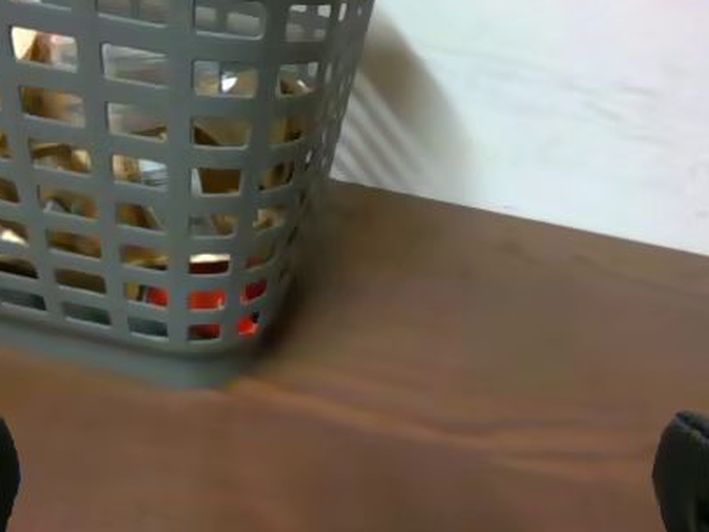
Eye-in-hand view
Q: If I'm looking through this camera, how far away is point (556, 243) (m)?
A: 0.580
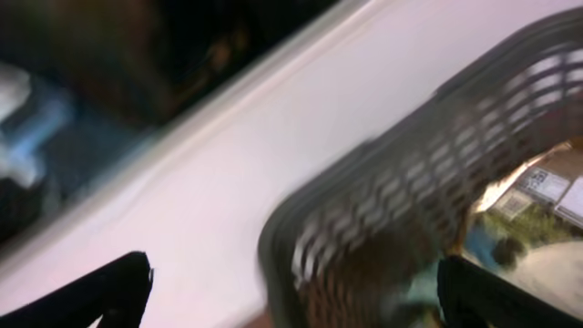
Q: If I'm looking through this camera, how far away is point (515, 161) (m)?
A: 0.383
